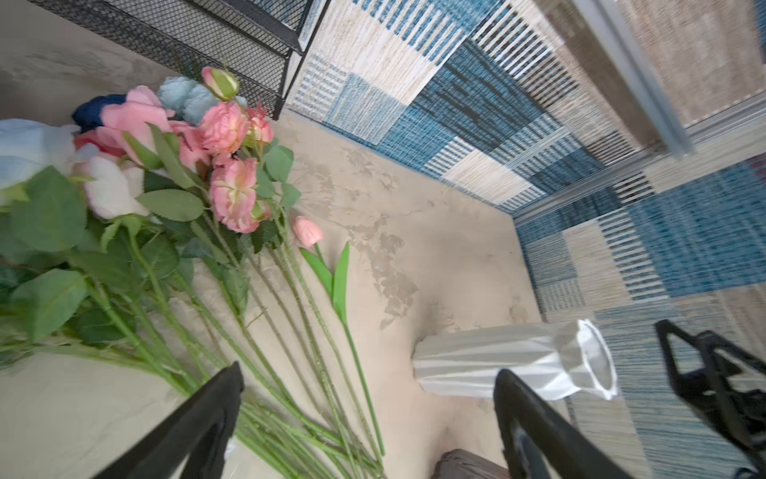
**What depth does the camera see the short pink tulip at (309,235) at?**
Around 38.0cm.

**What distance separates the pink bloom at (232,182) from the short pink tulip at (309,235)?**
About 13.3cm, straight-line.

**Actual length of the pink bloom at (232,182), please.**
I'd put the pink bloom at (232,182) at 6.9cm.

